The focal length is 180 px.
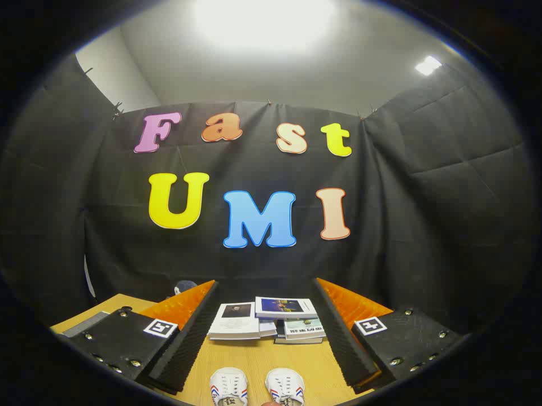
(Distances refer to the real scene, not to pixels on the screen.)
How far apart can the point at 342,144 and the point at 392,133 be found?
1.152 ft

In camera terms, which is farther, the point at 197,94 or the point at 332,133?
the point at 197,94

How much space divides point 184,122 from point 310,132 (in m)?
0.799

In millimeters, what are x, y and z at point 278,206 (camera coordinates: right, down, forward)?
(39, 21, 942)

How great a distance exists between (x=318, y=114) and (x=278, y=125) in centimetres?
32.9

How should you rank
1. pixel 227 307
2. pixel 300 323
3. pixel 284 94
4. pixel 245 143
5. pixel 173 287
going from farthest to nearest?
1. pixel 284 94
2. pixel 245 143
3. pixel 173 287
4. pixel 227 307
5. pixel 300 323

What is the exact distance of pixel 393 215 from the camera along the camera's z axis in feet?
2.698

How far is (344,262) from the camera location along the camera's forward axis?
0.904 m

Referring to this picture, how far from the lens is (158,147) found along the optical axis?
911 millimetres

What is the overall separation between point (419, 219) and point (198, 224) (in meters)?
1.099

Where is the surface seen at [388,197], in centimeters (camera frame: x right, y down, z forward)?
(64.6, -4.4, 87.2)

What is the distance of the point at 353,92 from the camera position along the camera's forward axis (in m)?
1.909

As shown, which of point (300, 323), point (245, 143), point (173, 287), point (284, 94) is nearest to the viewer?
point (300, 323)

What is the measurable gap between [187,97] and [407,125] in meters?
2.873

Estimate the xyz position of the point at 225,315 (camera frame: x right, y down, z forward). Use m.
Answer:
(-0.167, 0.480, 0.555)

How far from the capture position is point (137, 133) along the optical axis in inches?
35.22

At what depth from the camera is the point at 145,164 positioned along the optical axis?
2.857 ft

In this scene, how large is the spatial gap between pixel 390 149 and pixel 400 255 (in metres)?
0.687

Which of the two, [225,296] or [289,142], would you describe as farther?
[289,142]

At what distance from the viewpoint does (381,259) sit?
2.715ft

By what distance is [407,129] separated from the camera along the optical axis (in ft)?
2.475

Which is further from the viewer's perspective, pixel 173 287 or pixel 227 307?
pixel 173 287

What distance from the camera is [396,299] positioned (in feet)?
2.130
